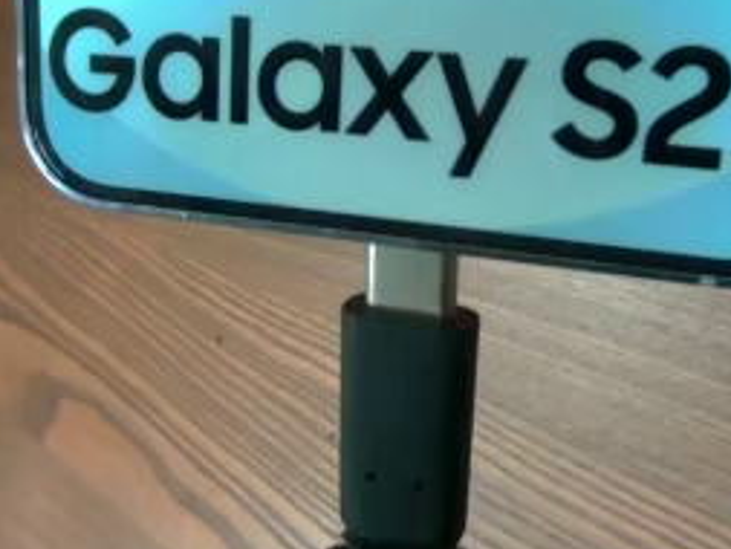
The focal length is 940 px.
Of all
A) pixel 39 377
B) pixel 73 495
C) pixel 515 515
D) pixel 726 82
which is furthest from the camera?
pixel 39 377

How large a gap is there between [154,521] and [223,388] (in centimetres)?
8.8

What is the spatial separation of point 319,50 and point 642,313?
315 millimetres

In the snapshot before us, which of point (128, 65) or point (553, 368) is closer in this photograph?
point (128, 65)

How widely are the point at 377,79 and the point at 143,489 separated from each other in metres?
0.510

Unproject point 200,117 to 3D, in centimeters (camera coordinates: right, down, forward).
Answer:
(-1.3, -1.3, 7.5)

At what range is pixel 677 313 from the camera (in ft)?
1.160

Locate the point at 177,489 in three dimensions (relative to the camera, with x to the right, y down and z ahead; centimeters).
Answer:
(-10.3, 11.8, 52.4)

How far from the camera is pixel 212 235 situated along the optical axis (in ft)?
1.789

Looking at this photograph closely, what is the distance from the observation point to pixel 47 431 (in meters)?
0.619

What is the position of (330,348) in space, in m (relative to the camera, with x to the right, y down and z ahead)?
(-0.017, 0.036, 0.467)

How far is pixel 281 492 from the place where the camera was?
47.2cm

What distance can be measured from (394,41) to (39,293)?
0.633 m

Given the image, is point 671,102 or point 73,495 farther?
point 73,495

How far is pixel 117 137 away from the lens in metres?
0.078

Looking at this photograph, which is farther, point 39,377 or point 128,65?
point 39,377

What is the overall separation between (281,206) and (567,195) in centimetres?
2.3

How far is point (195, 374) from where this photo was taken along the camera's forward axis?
20.95 inches

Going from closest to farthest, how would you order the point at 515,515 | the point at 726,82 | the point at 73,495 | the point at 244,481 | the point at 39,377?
the point at 726,82 < the point at 515,515 < the point at 244,481 < the point at 73,495 < the point at 39,377

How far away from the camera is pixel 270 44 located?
7.2 cm

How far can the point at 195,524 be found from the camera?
0.509m

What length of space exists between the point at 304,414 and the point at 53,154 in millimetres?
399

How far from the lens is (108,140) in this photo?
0.078 metres
